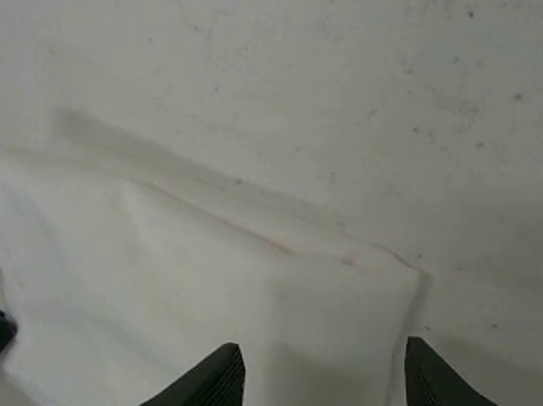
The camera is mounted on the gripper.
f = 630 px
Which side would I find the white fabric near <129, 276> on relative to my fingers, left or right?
Left.
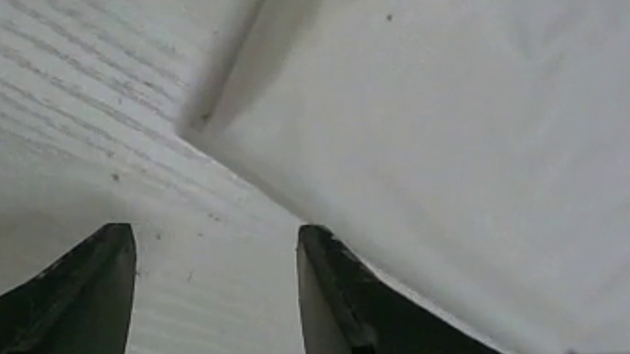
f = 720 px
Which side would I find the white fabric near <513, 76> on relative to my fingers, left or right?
Right.
